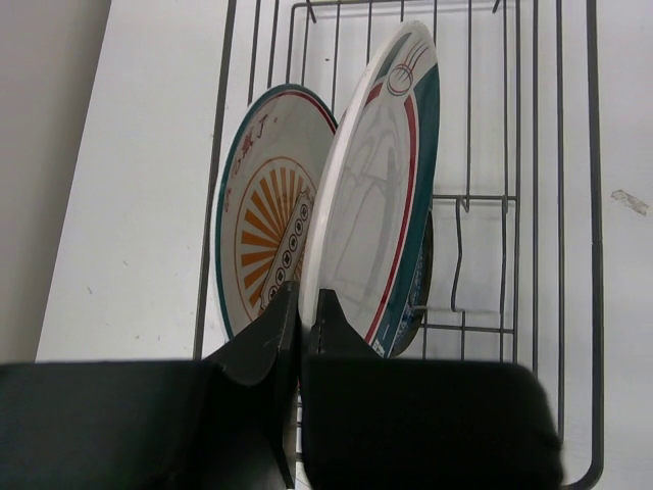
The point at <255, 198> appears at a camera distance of 9.3 inches.
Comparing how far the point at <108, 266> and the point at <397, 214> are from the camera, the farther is the point at <108, 266>.
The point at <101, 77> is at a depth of 17.2 inches.
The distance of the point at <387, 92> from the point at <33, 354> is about 17.6 inches.
